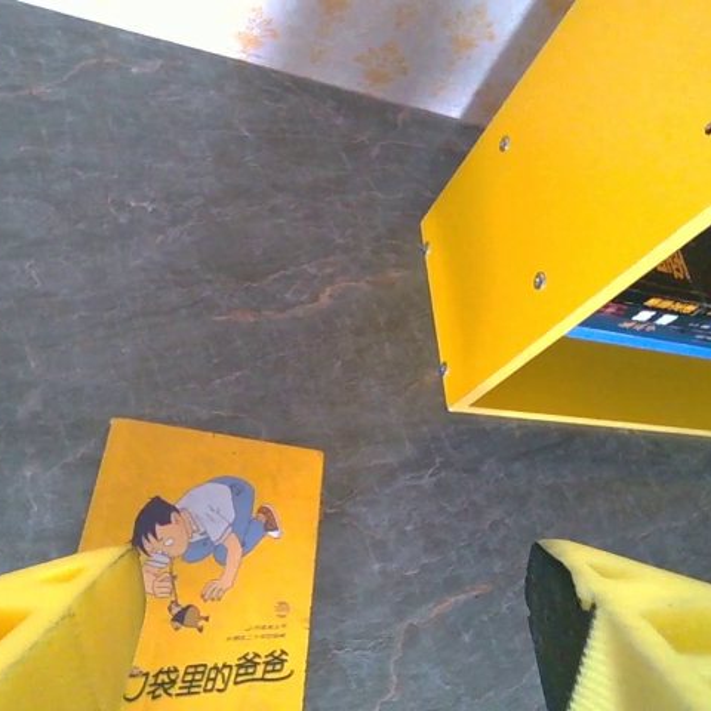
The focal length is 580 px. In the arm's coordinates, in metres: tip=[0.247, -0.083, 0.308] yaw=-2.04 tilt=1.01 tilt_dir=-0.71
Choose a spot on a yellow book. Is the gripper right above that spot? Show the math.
Yellow book: pixel (217, 510)
Where the gripper would land: (158, 652)
Gap right in the image ~ 0.025 m
Gap up in the image ~ 0.083 m
Image right, in the arm's axes = (cos(yaw), sin(yaw)) = (cos(-2.04), sin(-2.04)) = (-0.452, -0.892)
Image up, in the arm's axes = (-sin(yaw), cos(yaw)) = (0.892, -0.452)
Move = gap right * image right + gap up * image up = 0.025 * (-0.452, -0.892) + 0.083 * (0.892, -0.452) = (0.063, -0.060) m
Target = tip + move = (0.247, -0.083) + (0.063, -0.060) = (0.310, -0.143) m
Length of the move = sqrt(0.063**2 + (-0.060)**2) = 0.087 m
Lined up (within 0.02 m)? 0.087 >= 0.02, so no
